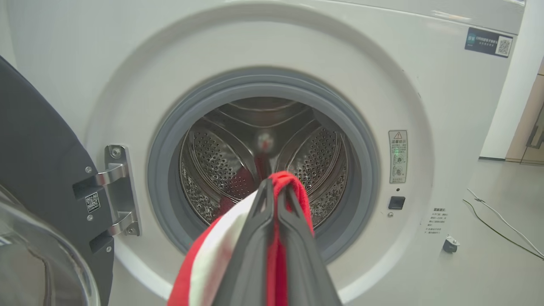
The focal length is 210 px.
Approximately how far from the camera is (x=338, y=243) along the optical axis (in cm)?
30.8

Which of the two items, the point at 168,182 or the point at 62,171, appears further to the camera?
the point at 168,182

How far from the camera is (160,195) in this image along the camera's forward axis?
0.273 m

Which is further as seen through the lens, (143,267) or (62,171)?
(143,267)

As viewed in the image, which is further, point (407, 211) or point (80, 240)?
point (407, 211)

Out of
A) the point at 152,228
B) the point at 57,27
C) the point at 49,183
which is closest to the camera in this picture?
the point at 49,183

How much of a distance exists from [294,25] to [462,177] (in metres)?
0.287

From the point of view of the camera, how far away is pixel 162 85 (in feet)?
0.775

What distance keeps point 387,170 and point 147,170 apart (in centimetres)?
31.5

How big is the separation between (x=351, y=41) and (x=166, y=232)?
33.5cm

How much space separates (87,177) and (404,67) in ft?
1.160

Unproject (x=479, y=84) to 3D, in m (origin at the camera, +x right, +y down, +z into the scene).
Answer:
(0.243, -0.079, 0.233)

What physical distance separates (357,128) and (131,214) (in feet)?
1.028

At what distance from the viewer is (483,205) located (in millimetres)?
1306

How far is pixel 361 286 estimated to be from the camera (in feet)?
1.062

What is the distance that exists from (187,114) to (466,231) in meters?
1.411

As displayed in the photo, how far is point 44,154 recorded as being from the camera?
6.28 inches

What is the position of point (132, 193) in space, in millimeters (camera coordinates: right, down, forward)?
(-181, 55, 267)

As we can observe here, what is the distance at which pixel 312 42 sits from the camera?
0.727 feet

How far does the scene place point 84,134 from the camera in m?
0.233

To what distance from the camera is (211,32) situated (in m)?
0.214

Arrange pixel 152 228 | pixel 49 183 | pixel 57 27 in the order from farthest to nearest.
pixel 152 228
pixel 57 27
pixel 49 183

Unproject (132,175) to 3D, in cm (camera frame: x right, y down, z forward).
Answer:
(-17.9, 3.1, 26.4)
